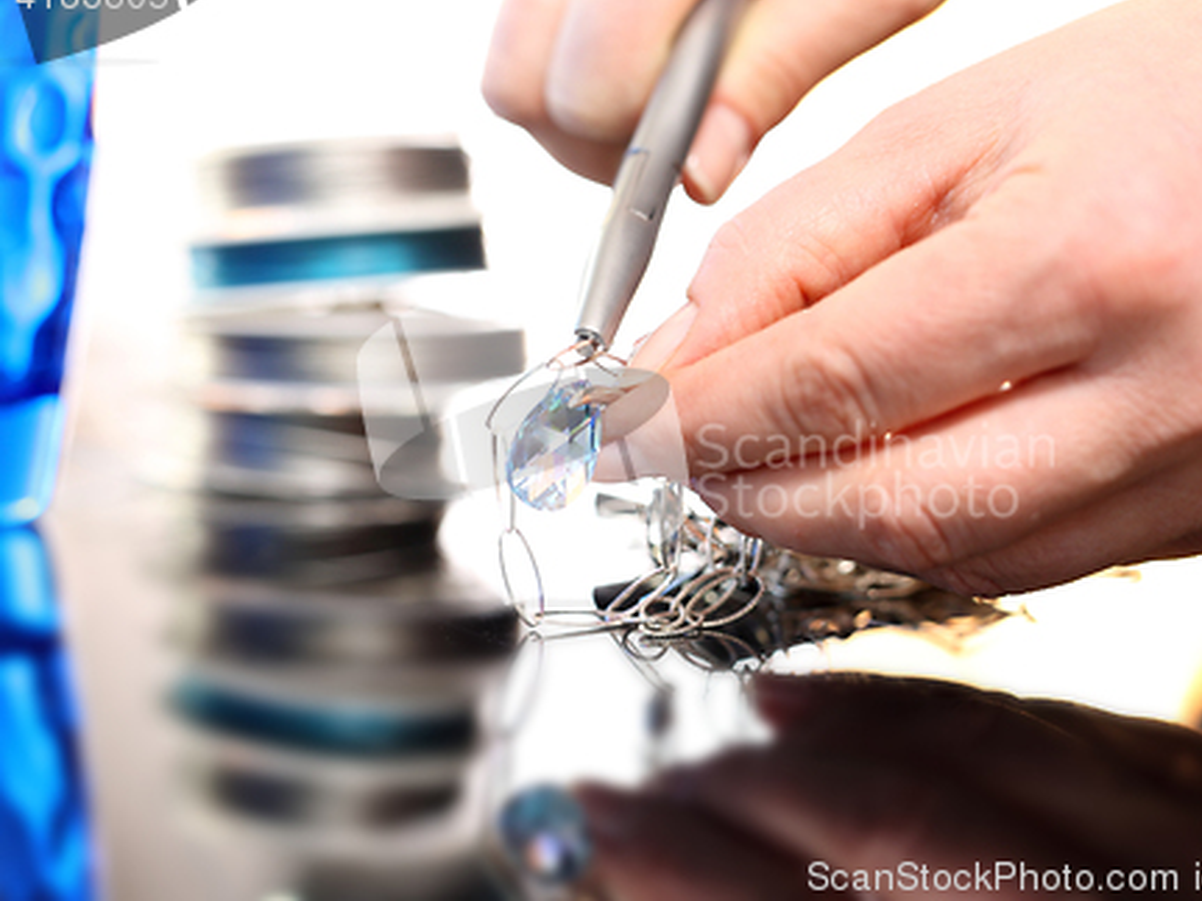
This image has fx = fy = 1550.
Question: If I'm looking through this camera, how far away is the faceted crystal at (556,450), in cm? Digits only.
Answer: 23.0

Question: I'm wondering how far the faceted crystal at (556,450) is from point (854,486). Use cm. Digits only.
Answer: 4.5

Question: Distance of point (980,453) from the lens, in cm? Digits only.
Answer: 21.3

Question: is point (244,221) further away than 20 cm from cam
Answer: yes

